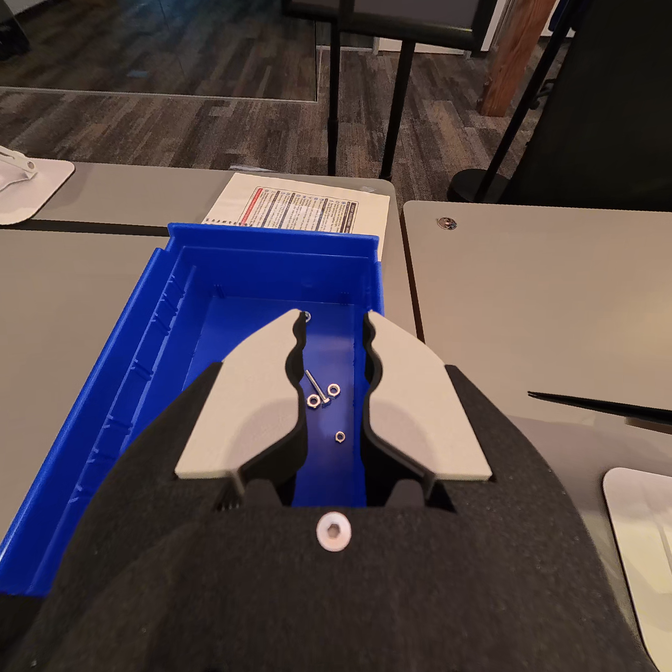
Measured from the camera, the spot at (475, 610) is 4.1 centimeters away.
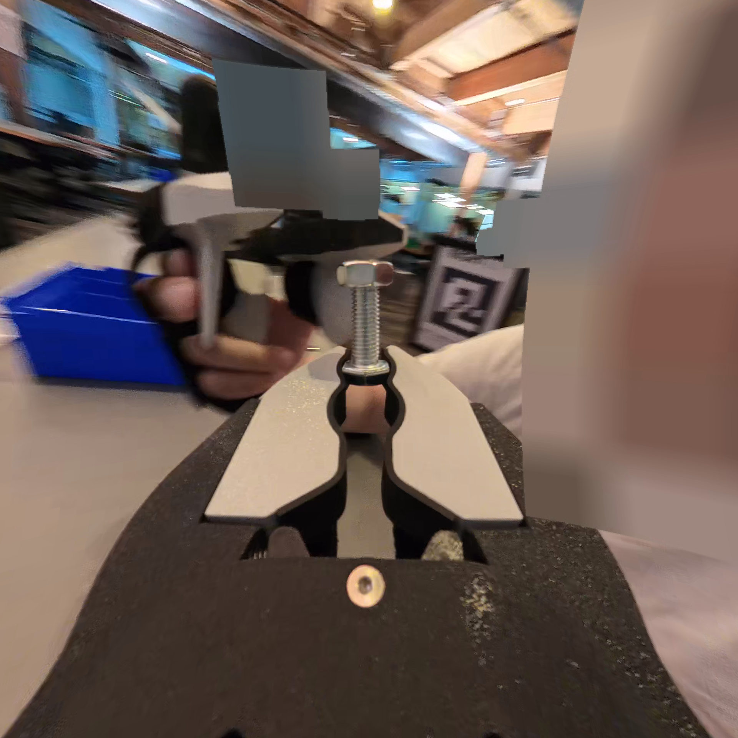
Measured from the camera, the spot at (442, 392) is 10.0 centimeters away.
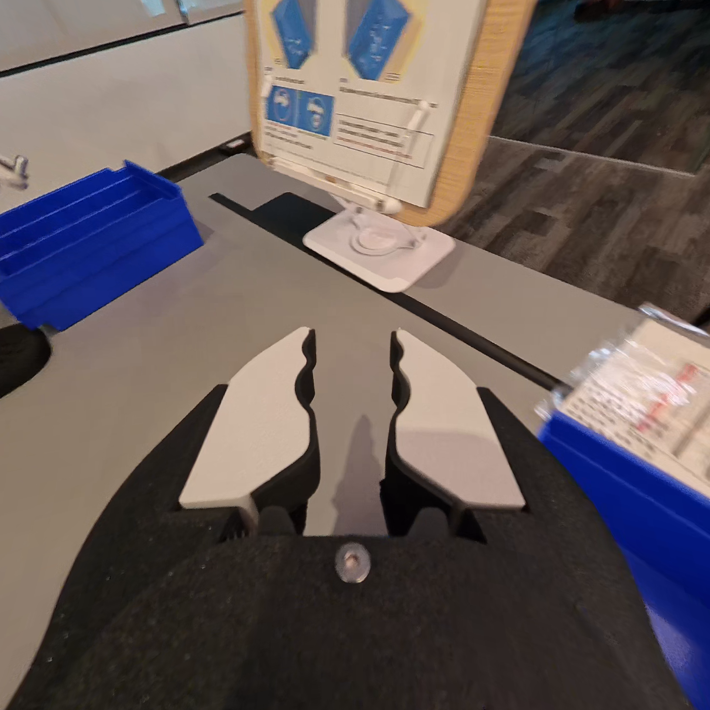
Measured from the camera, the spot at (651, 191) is 171.9 centimeters away.
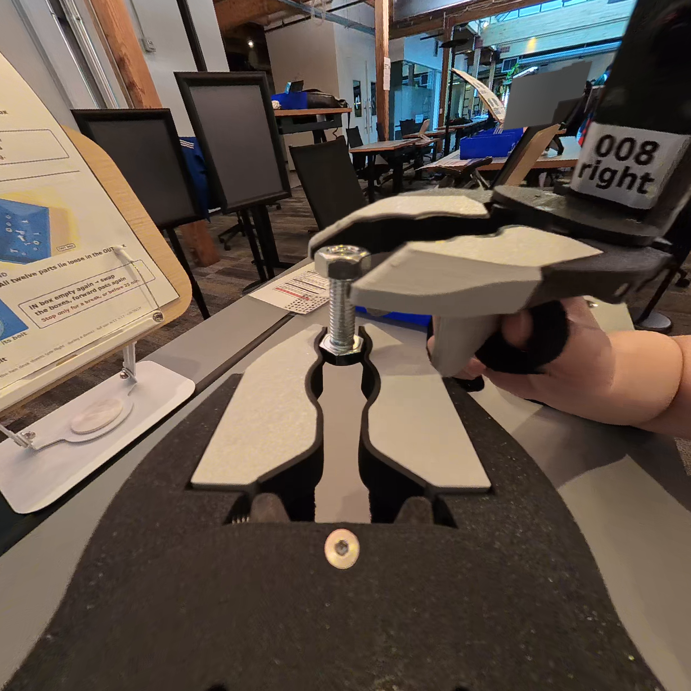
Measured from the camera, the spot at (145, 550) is 5.2 centimeters away.
